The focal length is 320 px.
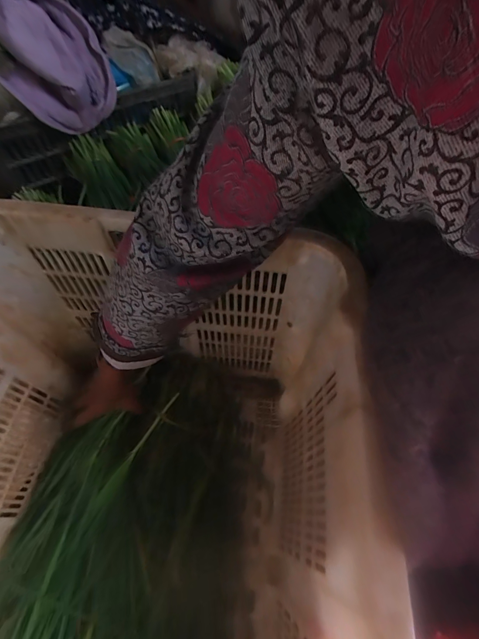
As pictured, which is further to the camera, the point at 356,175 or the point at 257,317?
the point at 257,317

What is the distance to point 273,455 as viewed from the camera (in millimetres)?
574

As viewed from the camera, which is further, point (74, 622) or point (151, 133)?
point (151, 133)

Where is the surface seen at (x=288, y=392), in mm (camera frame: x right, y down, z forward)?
(85, 122, 550)

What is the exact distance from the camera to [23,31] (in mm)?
591

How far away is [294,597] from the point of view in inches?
15.22

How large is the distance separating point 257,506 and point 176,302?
0.388 metres

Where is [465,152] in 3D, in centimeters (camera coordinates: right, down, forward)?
(9.4, -7.0, 12.7)

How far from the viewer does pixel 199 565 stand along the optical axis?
1.546 ft

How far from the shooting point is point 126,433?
52.7 centimetres

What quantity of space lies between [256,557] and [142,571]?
0.163 meters

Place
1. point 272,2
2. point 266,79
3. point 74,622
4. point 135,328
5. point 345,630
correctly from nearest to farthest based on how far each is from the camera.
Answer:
point 272,2 → point 266,79 → point 345,630 → point 135,328 → point 74,622

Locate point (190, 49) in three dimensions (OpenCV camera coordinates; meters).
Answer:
(-0.112, -0.623, 0.724)

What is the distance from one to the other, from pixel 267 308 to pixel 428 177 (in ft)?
1.078

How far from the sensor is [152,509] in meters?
0.480

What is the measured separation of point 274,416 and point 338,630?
1.157 ft

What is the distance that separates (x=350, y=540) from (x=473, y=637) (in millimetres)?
185

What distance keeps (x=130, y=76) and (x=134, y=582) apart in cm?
93.4

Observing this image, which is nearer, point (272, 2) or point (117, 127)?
point (272, 2)

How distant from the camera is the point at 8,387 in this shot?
48.9 centimetres

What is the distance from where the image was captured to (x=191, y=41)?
733 millimetres

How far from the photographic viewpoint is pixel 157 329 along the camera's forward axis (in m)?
0.378

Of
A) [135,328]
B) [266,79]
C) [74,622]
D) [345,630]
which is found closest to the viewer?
[266,79]
